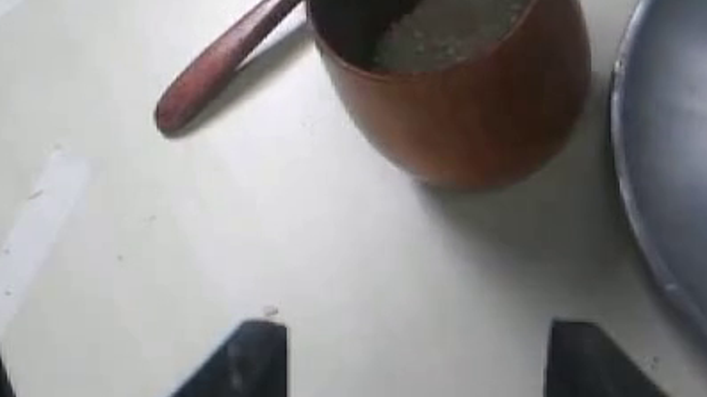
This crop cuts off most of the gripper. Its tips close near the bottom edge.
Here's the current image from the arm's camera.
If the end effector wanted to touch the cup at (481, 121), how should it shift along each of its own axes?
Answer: 0.6 inches to the right, 0.0 inches up, 4.2 inches forward
